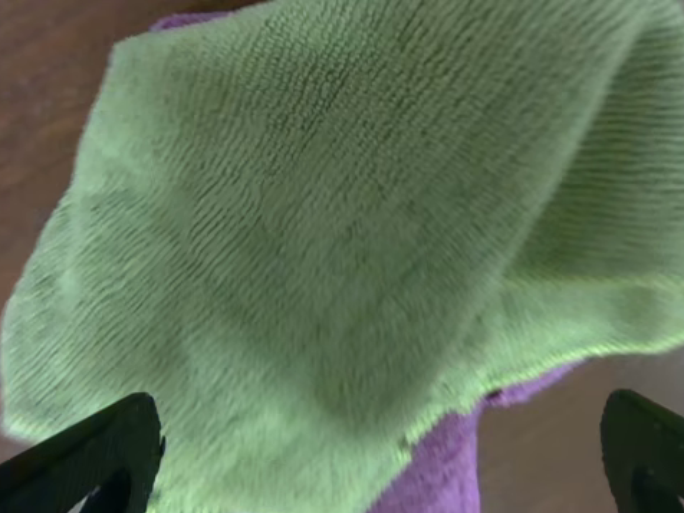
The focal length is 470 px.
The side-to-side move that centers the gripper on the purple cloth at (433, 490) is 2 centimeters right.
To aim the arm at the green cloth at (401, 209), jog it 1 centimeter right and 4 centimeters up.
The axial distance from the jaws to the green cloth at (401, 209) is 2 centimeters.
